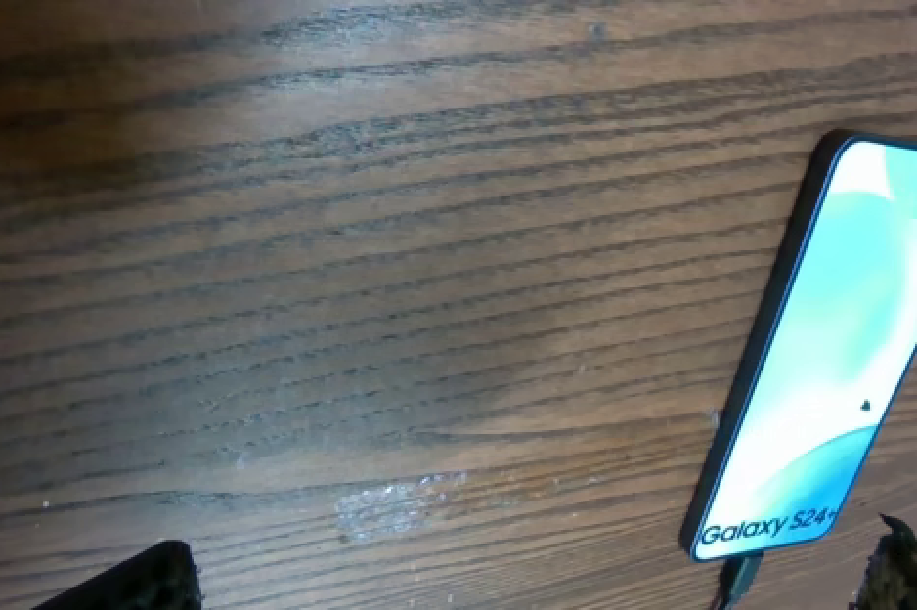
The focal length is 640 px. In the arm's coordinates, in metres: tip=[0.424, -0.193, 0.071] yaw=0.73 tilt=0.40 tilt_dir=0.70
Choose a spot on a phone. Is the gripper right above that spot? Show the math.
Phone: pixel (894, 194)
Going straight down, the gripper lands at: (386, 360)
Gap right in the picture ≈ 0.155 m
Gap up in the picture ≈ 0.032 m
Picture right, in the arm's axes = (cos(yaw), sin(yaw)) = (cos(0.73), sin(0.73)) = (0.745, 0.667)
Picture up, in the arm's axes = (-sin(yaw), cos(yaw)) = (-0.667, 0.745)
Move = gap right × picture right + gap up × picture up = 0.155 × (0.745, 0.667) + 0.032 × (-0.667, 0.745) = (0.094, 0.127) m
Goal = tip + move = (0.424, -0.193) + (0.094, 0.127) = (0.518, -0.066) m
Distance to move = √(0.094² + 0.127²) = 0.158 m
Lined up (within 0.02 m)? 0.158 ≥ 0.02, so no
